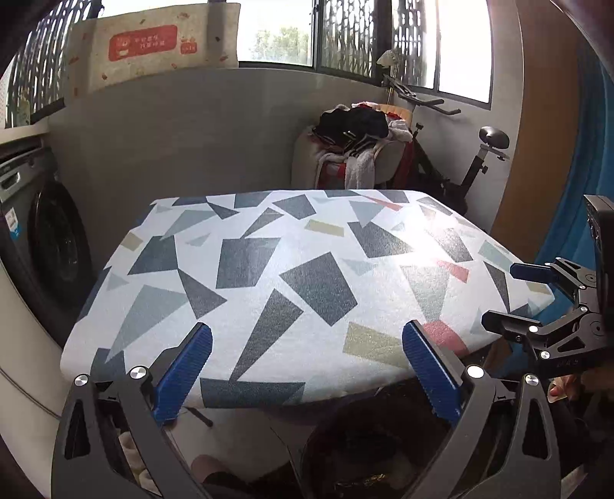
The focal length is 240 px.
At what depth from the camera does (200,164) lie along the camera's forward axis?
1073 mm

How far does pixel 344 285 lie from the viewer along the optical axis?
14.31 inches

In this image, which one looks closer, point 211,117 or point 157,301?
point 157,301

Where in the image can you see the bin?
[365, 461]

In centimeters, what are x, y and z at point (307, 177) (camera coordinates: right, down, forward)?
(1.1, -45.1, 132.2)

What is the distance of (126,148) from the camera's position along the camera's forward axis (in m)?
0.778

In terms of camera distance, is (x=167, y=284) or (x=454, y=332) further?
(x=167, y=284)

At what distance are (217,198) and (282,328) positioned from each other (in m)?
0.489

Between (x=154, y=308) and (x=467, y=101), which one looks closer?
(x=154, y=308)

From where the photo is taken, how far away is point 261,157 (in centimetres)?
127.5

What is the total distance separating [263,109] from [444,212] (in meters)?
1.060

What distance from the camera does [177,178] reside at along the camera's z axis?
3.387 feet

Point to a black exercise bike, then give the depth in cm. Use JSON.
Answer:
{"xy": [476, 163], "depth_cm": 105.1}

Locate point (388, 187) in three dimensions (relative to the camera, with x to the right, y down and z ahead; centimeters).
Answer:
(48.8, -39.8, 128.1)

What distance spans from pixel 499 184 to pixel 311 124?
4.153 ft

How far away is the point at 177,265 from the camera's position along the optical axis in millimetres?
386

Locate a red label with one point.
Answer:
[154, 42]

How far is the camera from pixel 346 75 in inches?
55.83

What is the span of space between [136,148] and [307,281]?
106.1 cm

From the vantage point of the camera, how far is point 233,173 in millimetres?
1222
